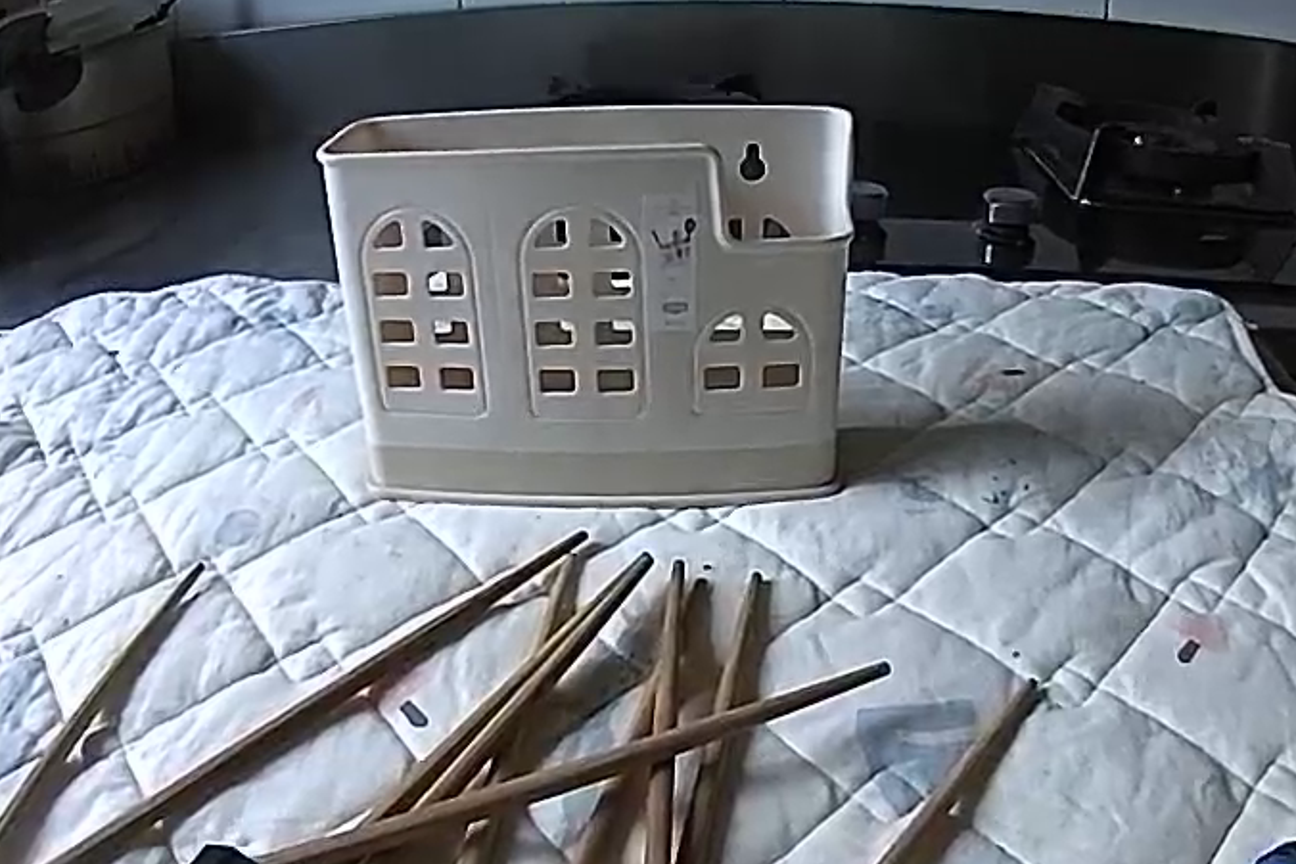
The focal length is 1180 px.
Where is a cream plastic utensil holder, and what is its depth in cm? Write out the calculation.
Pixel: (583, 297)
Edge pixels: (346, 303), (842, 303)
Span in the image = 842 - 346 = 496 px
Real span: about 19.0 cm
Depth = focal length * real span / span in the image = 1180 * 19.0 / 496 = 45.2 cm
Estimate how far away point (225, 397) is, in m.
0.55
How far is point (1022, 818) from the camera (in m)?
0.32
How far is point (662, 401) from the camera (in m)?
0.45
